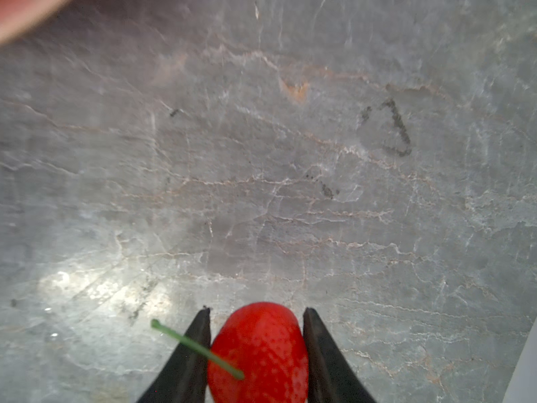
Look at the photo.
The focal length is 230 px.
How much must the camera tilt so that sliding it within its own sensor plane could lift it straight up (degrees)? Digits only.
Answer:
72
